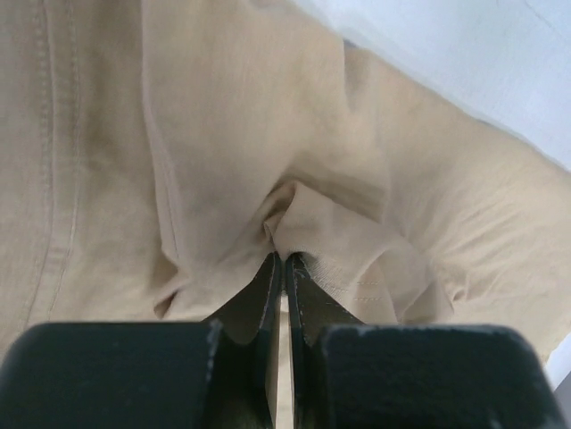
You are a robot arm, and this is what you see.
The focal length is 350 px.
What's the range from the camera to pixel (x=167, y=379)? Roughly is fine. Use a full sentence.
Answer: Measured from the camera, pixel (x=167, y=379) is 3cm away.
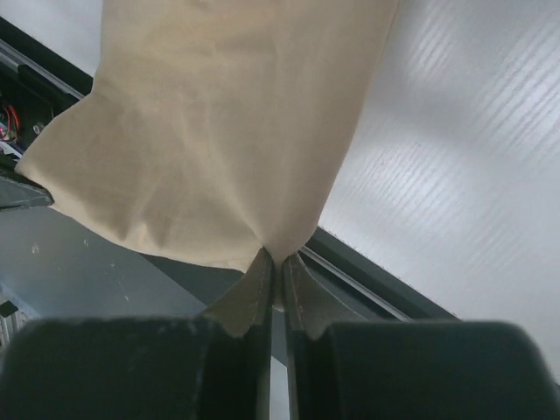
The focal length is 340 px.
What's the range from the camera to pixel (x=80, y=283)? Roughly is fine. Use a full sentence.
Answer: Measured from the camera, pixel (x=80, y=283) is 48cm away.
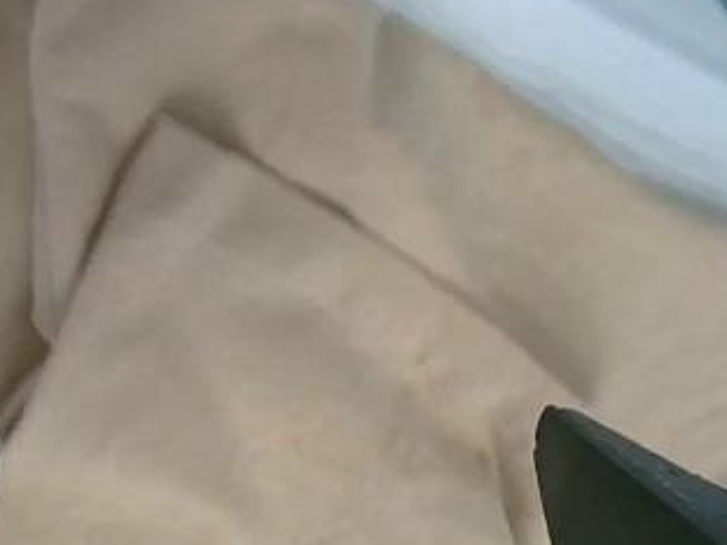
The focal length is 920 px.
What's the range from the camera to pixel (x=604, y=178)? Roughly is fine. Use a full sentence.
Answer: Measured from the camera, pixel (x=604, y=178) is 24cm away.
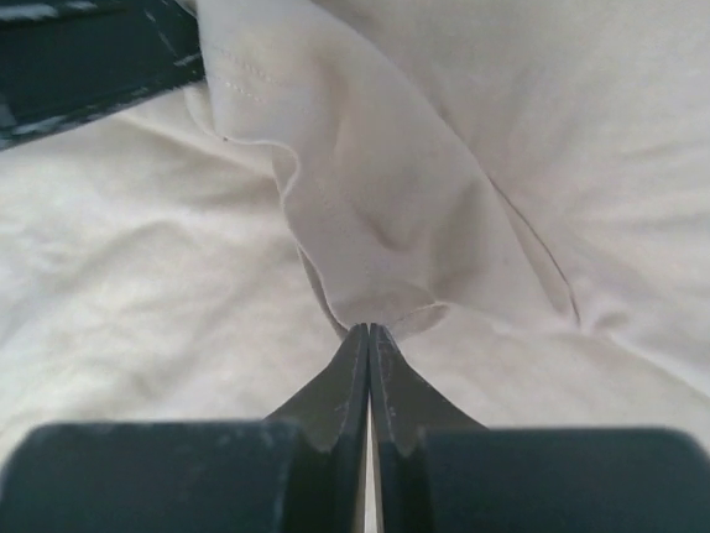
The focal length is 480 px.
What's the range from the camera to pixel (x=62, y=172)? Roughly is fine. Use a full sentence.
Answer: Measured from the camera, pixel (x=62, y=172) is 21cm away.
